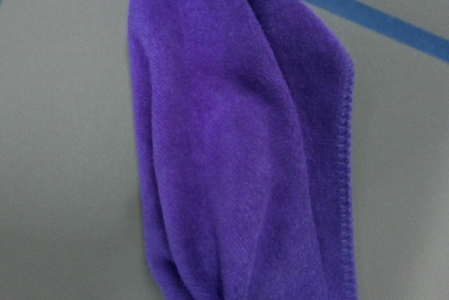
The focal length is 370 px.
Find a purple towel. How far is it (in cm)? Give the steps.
Pixel: (241, 75)
Edge pixels: (136, 129), (349, 126)
Size in pixels = √((349 − 136)² + (129 − 126)²) = 213 px
Physical size ≈ 9.7 cm
Distance from the camera = focal length × physical size / size in pixels = 370 × 9.7 / 213 = 16.8 cm
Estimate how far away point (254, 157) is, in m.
0.156
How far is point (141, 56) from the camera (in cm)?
16.5
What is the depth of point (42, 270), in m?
0.169
